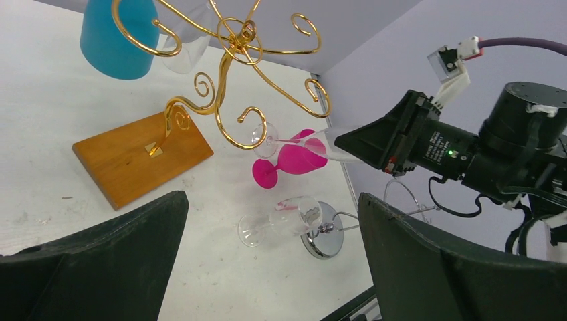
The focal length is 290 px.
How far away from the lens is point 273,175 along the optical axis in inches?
27.89

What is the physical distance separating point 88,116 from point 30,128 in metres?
0.081

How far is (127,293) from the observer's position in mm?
93

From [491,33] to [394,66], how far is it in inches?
9.61

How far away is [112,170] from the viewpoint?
0.463m

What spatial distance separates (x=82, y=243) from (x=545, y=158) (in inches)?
13.54

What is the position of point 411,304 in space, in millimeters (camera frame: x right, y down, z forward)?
(39, 43, 87)

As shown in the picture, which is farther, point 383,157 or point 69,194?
point 69,194

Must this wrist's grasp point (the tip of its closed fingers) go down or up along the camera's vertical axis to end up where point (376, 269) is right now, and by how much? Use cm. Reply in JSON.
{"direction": "down", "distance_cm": 2.7}

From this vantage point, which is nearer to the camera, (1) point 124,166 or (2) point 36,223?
(2) point 36,223

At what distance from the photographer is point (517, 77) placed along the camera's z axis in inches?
26.34

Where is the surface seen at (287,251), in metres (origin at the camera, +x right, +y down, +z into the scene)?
(0.013, 0.198, 0.660)

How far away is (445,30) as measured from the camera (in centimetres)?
76.4

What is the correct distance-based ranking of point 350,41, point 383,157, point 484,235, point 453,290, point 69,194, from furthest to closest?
1. point 350,41
2. point 484,235
3. point 69,194
4. point 383,157
5. point 453,290

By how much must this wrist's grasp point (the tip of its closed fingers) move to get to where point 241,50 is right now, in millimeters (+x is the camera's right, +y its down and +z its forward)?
(-39, -140, 163)

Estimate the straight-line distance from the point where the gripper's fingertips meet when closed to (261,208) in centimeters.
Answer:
51.5

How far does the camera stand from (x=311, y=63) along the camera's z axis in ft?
3.132

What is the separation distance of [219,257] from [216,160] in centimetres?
20.1

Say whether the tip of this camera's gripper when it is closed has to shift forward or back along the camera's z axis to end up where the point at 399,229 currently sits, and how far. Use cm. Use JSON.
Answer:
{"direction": "back", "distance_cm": 5.3}

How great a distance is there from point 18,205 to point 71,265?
1.462 feet

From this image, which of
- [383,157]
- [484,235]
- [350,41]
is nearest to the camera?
[383,157]

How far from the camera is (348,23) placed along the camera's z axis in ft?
2.661

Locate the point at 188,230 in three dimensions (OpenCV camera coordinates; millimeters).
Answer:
(-172, 121, 529)

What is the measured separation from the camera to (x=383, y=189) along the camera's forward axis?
2.955 ft

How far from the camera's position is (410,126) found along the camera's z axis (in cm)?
32.7

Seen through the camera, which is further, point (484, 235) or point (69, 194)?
point (484, 235)

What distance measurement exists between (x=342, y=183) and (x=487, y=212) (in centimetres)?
37.8
